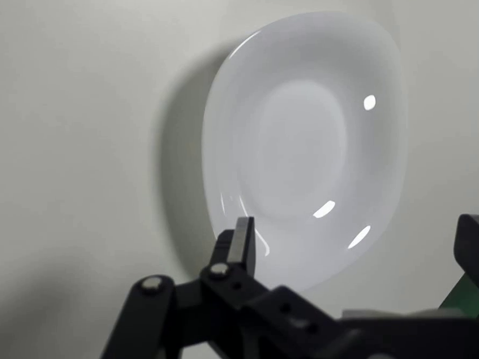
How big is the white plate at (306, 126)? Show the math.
Actual span: about 21.3 cm
Opposite edges: (304, 14), (304, 288)
Span in pixels = 288 - 14 = 274 px
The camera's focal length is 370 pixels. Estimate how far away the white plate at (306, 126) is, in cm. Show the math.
Distance = focal length * actual span / span in pixels = 370 * 21.3 / 274 = 28.8 cm
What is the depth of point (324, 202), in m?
0.34
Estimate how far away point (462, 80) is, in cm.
45.6
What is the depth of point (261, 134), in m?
0.28
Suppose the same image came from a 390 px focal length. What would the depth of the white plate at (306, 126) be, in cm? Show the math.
Distance = focal length * actual span / span in pixels = 390 * 21.3 / 274 = 30.3 cm
